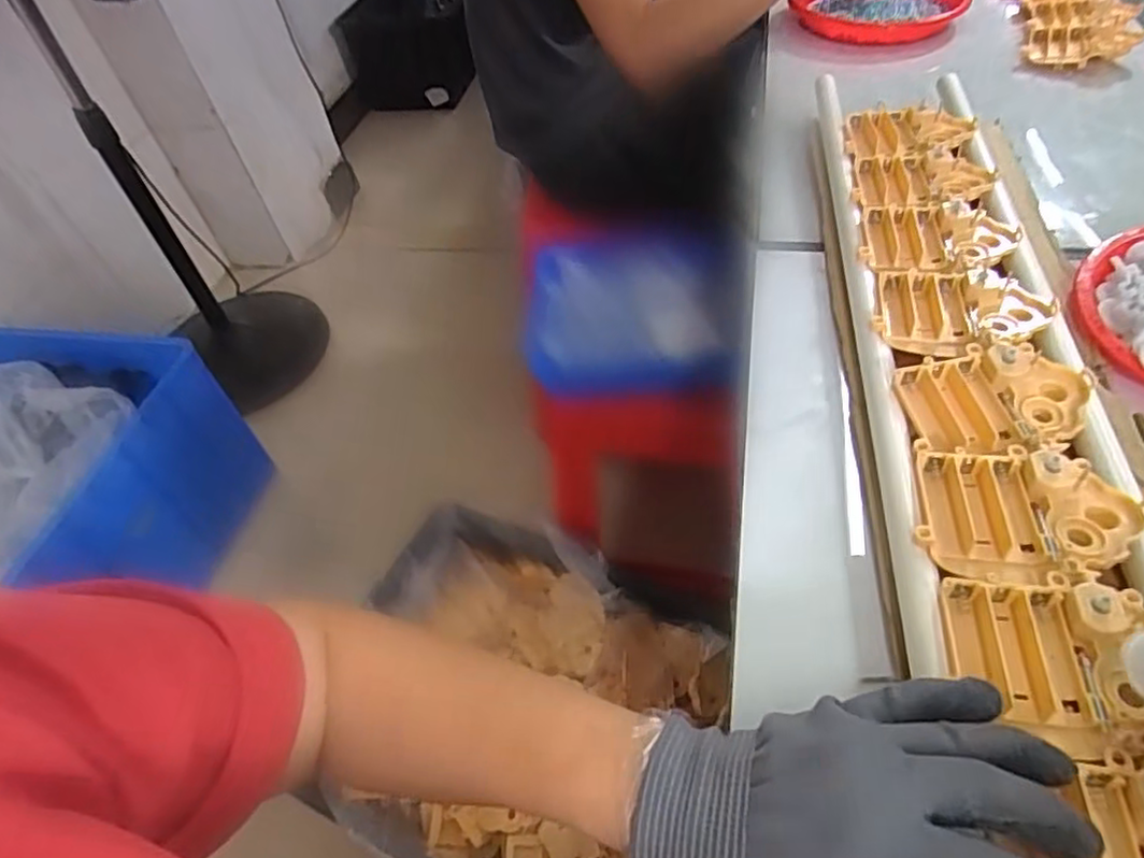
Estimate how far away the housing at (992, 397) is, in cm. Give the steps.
Edges: (893, 392), (1090, 392)
Real span: about 10.8 cm
Apparent span = 1090 - 893 = 197 px
Focal length: about 700 px
Depth = focal length * real span / apparent span = 700 * 10.8 / 197 = 38.4 cm
